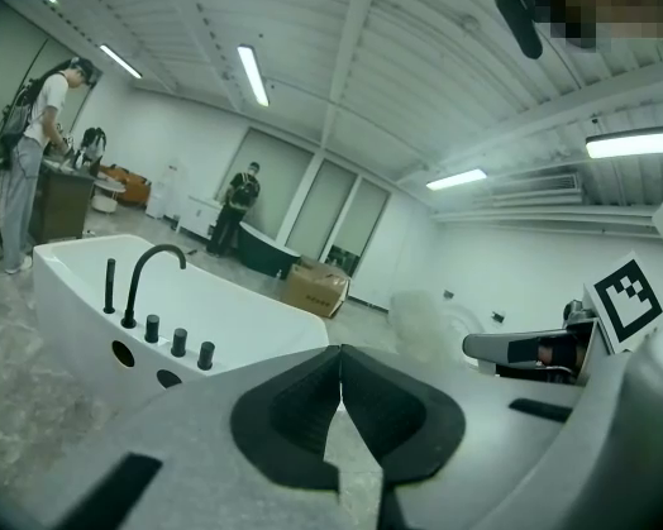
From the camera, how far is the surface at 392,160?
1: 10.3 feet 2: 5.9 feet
1: 10.3 feet
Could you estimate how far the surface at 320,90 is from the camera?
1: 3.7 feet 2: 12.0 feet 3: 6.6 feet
3: 6.6 feet
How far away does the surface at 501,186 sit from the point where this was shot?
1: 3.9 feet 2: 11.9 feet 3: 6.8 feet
3: 6.8 feet
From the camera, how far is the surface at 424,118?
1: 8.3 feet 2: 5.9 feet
2: 5.9 feet
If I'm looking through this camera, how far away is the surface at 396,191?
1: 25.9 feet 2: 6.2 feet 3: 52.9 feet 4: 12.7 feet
4: 12.7 feet
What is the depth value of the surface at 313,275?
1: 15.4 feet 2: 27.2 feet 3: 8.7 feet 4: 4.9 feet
3: 8.7 feet
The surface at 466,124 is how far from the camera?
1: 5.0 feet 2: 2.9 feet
1: 5.0 feet
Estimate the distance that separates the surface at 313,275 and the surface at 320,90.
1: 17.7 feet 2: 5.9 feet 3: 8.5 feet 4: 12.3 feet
3: 8.5 feet
